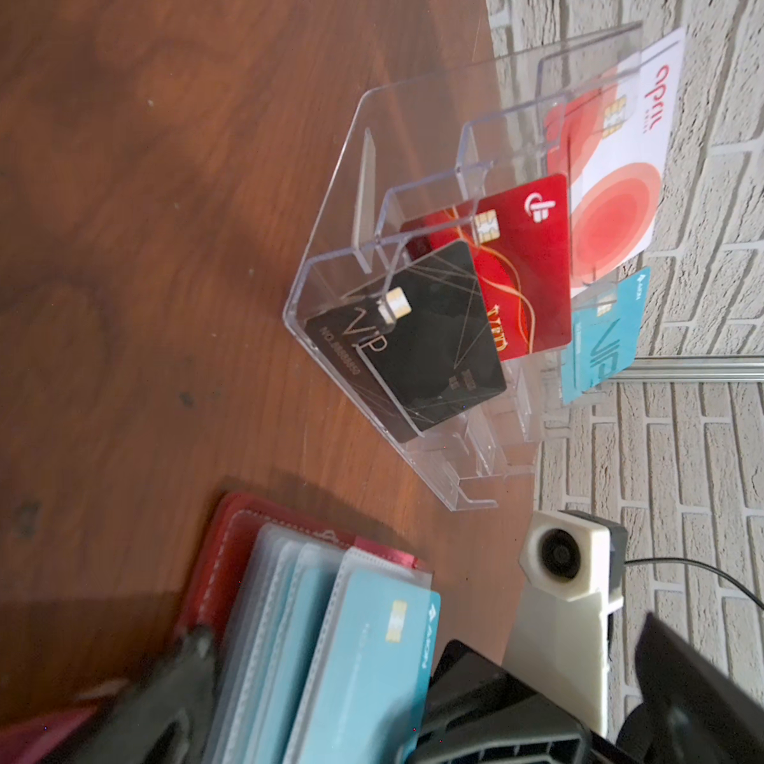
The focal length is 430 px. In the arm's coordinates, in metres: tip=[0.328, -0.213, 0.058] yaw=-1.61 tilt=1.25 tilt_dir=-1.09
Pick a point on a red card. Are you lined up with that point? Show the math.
Red card: pixel (517, 234)
Where the gripper would land if it went straight down: (337, 630)
Offset right in the picture: about 0.058 m
Offset up in the picture: about 0.104 m
Picture right, in the arm's axes = (cos(yaw), sin(yaw)) = (cos(-1.61), sin(-1.61)) = (-0.039, -0.999)
Picture up, in the arm's axes = (-sin(yaw), cos(yaw)) = (0.999, -0.039)
Move = offset right * picture right + offset up * picture up = 0.058 * (-0.039, -0.999) + 0.104 * (0.999, -0.039) = (0.102, -0.062) m
Target = tip + move = (0.328, -0.213) + (0.102, -0.062) = (0.430, -0.275) m
Distance to move = sqrt(0.102^2 + (-0.062)^2) = 0.119 m
Lined up (within 0.02 m)? 0.119 >= 0.02, so no
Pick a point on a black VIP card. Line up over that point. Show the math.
Black VIP card: pixel (436, 361)
Where the gripper would land if it went straight down: (337, 630)
Offset right in the picture: about 0.064 m
Offset up in the picture: about 0.066 m
Picture right, in the arm's axes = (cos(yaw), sin(yaw)) = (cos(-1.61), sin(-1.61)) = (-0.039, -0.999)
Picture up, in the arm's axes = (-sin(yaw), cos(yaw)) = (0.999, -0.039)
Move = offset right * picture right + offset up * picture up = 0.064 * (-0.039, -0.999) + 0.066 * (0.999, -0.039) = (0.063, -0.067) m
Target = tip + move = (0.328, -0.213) + (0.063, -0.067) = (0.391, -0.280) m
Distance to move = sqrt(0.063^2 + (-0.067)^2) = 0.092 m
Lined up before moving (within 0.02 m)? 0.092 >= 0.02, so no
